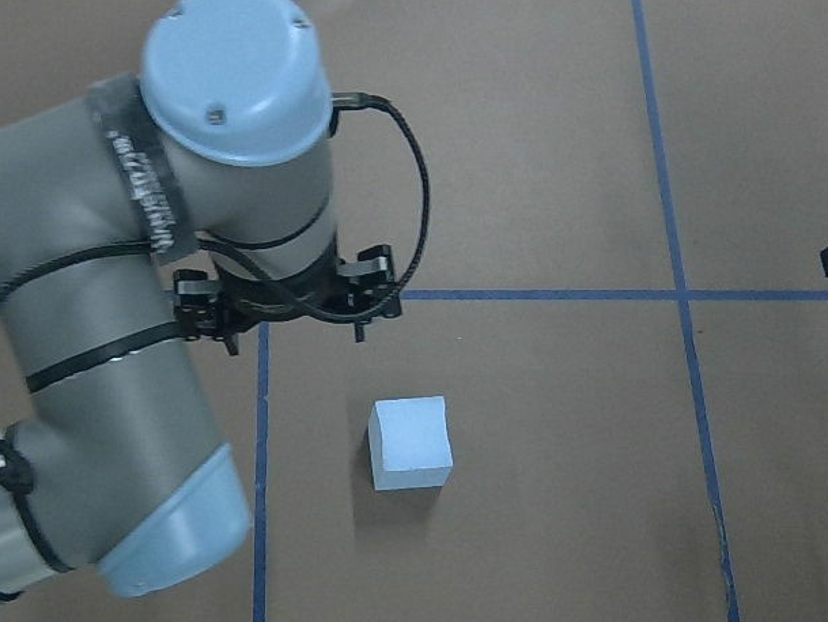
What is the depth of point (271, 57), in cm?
38.9
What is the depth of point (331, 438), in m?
0.853
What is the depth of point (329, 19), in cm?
102.0
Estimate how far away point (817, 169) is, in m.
0.953
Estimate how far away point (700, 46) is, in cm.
101.2
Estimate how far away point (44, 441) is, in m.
0.422
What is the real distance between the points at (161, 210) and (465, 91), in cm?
65.5
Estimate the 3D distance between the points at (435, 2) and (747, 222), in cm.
39.8
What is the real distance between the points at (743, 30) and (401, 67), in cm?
37.3
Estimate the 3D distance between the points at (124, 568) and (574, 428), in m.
0.546
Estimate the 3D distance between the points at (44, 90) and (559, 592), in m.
0.703
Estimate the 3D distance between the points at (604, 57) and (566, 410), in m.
0.408
